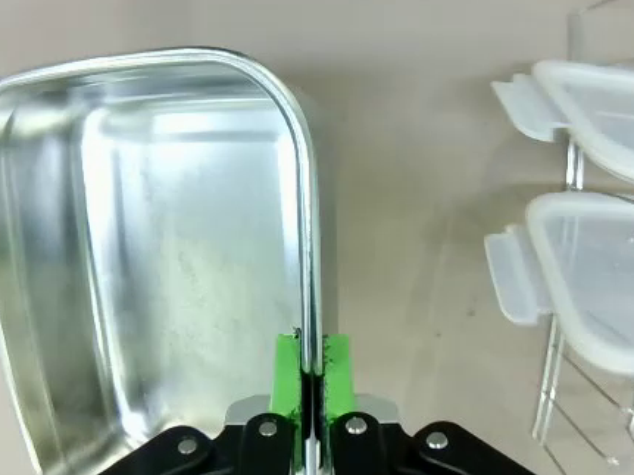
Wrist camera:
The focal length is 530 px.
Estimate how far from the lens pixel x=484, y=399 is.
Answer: It's about 14.0 inches away.
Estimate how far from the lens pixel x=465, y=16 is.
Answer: It's about 11.9 inches away.
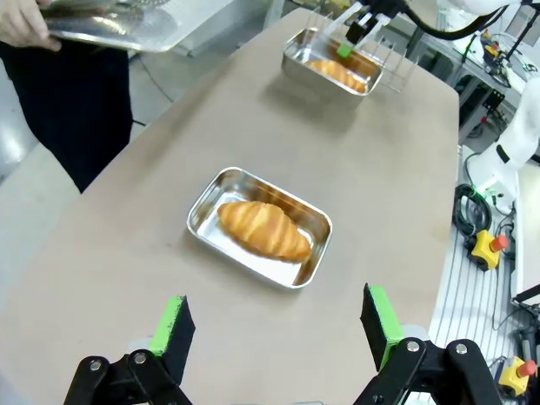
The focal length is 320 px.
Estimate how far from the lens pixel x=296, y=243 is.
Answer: It's about 17.6 inches away.
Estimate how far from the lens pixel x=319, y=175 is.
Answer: It's about 22.0 inches away.
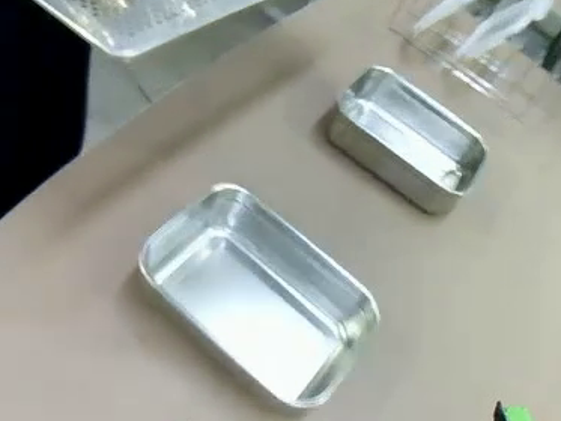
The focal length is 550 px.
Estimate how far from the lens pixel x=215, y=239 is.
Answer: It's about 20.0 inches away.
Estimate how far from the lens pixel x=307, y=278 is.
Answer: It's about 19.1 inches away.
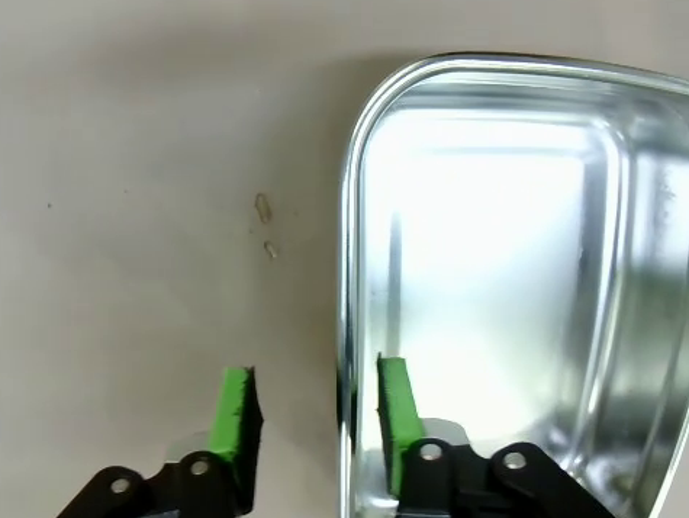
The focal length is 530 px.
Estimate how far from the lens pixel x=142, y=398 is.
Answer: It's about 7.2 inches away.
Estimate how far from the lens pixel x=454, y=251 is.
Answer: It's about 7.2 inches away.
